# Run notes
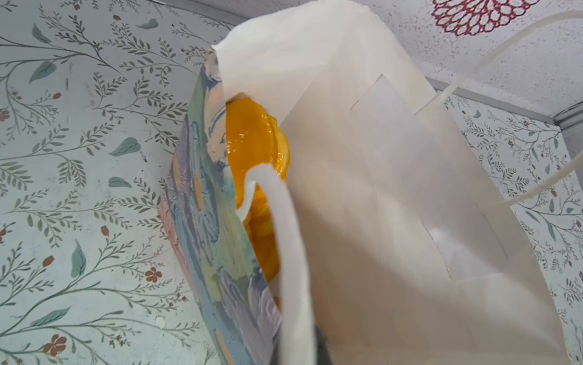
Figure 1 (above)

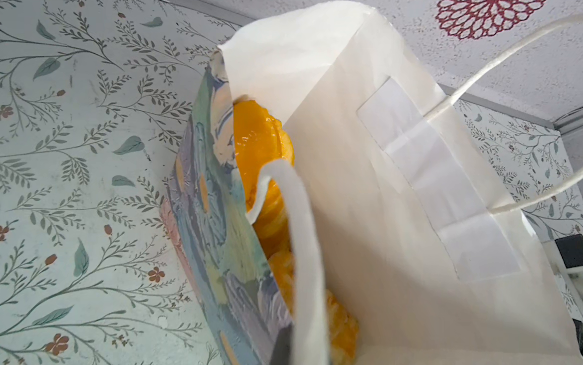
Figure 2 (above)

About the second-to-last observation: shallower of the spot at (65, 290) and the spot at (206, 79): The spot at (206, 79)
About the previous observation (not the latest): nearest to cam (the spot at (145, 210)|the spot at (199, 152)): The spot at (199, 152)
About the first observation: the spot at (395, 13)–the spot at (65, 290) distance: 56 cm
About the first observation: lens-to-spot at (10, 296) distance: 31 cm
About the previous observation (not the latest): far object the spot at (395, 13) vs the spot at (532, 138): The spot at (532, 138)
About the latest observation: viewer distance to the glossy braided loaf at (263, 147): 23 cm
